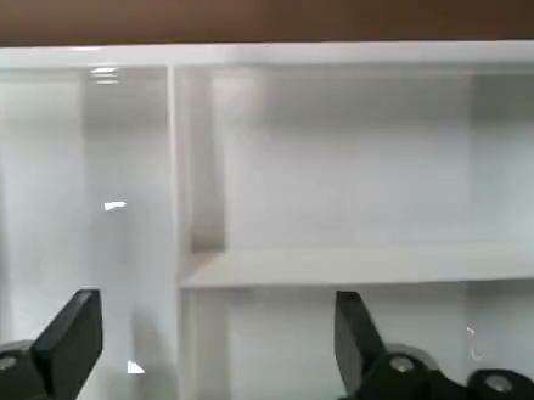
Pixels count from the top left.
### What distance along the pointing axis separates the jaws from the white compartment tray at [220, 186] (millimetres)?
21

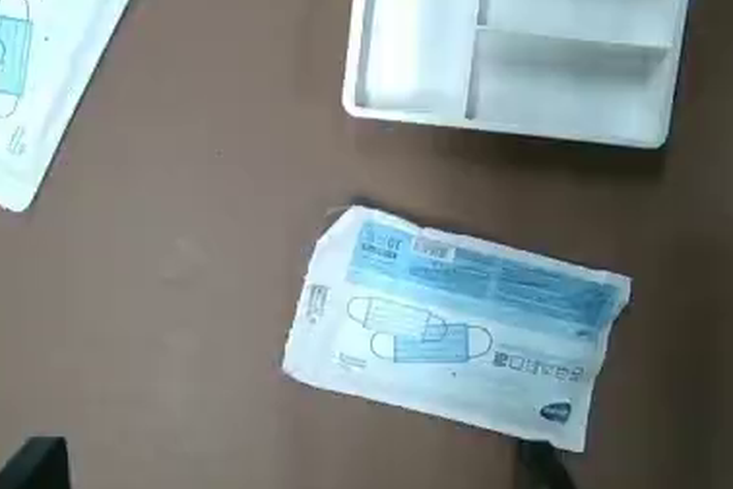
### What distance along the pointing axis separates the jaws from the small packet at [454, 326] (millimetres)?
411

